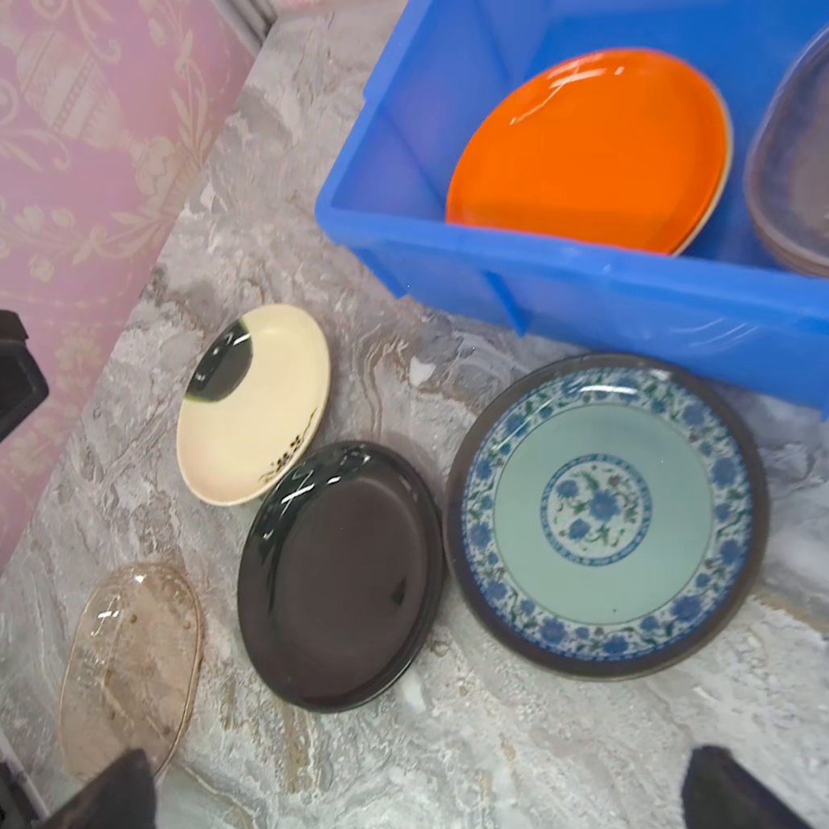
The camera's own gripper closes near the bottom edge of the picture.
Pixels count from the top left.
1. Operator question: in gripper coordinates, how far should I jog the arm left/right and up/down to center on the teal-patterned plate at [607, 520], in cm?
You'd move 9.6 cm right and 5.3 cm down.
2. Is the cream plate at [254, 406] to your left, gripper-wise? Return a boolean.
True
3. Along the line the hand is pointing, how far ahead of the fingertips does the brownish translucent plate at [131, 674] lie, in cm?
About 23.9 cm, forward only.
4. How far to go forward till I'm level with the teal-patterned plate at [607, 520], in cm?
Around 17.0 cm to go.
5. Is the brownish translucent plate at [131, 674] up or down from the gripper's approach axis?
The gripper should go down.
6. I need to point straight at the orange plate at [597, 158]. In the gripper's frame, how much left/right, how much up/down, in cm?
Move 10.4 cm right and 10.0 cm up.
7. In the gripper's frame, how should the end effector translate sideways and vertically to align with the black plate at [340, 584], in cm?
Go 4.6 cm left and 11.7 cm down.
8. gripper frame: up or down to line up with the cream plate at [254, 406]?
Shift down.
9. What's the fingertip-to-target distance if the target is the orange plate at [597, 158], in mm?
About 329 mm from the orange plate at [597, 158].
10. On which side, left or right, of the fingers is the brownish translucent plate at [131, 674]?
Left.
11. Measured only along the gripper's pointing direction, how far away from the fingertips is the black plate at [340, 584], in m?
0.205 m forward.
